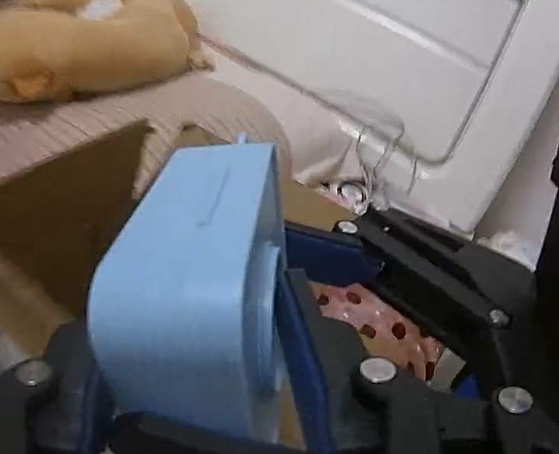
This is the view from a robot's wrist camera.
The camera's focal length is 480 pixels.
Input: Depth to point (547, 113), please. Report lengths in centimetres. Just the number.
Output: 60.8
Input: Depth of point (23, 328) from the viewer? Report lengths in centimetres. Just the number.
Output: 19.5
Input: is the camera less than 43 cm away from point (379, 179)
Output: no
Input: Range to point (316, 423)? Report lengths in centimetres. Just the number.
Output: 7.9
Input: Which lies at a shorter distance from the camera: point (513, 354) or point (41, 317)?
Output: point (513, 354)
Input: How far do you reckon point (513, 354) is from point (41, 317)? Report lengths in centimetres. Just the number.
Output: 16.9
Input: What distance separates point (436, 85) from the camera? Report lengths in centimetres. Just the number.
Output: 60.9
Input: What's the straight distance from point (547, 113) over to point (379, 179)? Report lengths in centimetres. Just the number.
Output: 28.1
